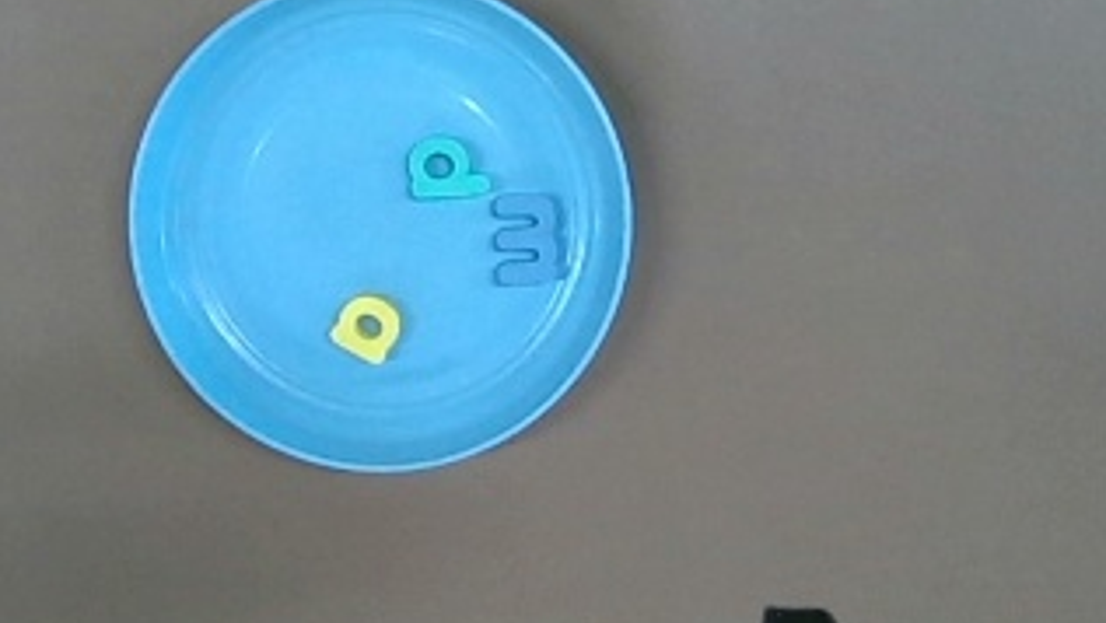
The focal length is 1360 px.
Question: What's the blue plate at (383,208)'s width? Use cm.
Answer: About 19.8 centimetres

